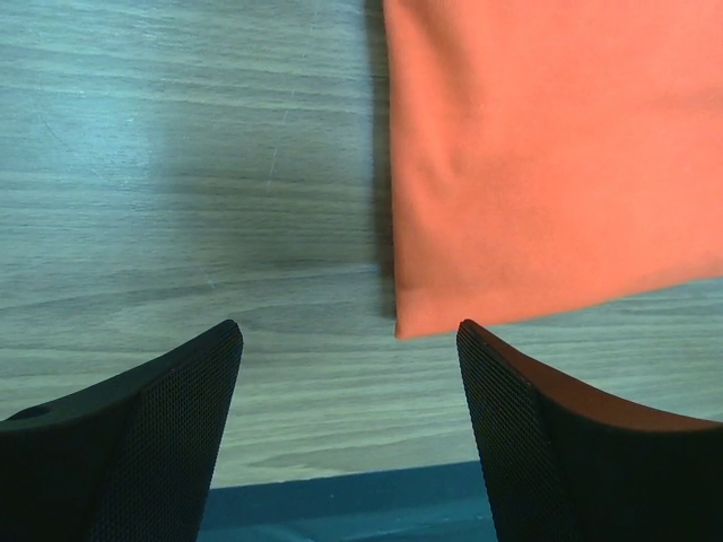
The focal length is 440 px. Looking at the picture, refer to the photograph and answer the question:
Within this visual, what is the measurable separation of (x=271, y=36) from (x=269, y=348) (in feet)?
0.382

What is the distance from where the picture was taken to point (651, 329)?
0.776 feet

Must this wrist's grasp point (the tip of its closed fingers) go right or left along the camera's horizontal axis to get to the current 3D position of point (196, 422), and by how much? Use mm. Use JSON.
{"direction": "left", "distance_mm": 37}

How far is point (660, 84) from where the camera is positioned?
0.156 m

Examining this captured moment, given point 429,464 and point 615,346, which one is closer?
point 615,346

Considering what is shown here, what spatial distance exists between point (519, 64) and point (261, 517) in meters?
0.258

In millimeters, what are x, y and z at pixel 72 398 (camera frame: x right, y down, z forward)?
(-57, 24, 86)

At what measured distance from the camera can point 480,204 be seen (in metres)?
0.165

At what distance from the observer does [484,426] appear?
119 mm

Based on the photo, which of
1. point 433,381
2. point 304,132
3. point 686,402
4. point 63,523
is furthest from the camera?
point 686,402

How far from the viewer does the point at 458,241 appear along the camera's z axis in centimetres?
17.1

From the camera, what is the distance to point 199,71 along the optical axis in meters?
0.126

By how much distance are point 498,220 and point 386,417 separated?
11.7cm

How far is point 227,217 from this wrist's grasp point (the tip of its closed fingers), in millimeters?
55

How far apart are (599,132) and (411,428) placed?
16.6cm

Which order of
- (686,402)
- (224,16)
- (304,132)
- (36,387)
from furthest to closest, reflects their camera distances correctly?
(686,402)
(36,387)
(304,132)
(224,16)

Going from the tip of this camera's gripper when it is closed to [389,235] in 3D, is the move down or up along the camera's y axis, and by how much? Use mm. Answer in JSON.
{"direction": "up", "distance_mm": 32}

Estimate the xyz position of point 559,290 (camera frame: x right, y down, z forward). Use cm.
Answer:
(8.6, 0.6, 19.5)

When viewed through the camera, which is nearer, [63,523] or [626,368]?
[63,523]

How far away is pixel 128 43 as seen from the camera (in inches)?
4.67

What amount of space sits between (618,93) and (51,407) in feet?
0.615

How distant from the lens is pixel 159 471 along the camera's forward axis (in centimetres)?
9.3

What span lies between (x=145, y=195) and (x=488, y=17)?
0.394ft

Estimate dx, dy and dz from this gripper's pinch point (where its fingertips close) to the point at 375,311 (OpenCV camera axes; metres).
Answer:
(0.010, -0.002, 0.038)

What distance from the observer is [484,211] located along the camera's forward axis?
0.166m

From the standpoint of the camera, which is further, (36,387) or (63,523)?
(36,387)

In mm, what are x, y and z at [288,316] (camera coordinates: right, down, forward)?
(-31, 16, 179)
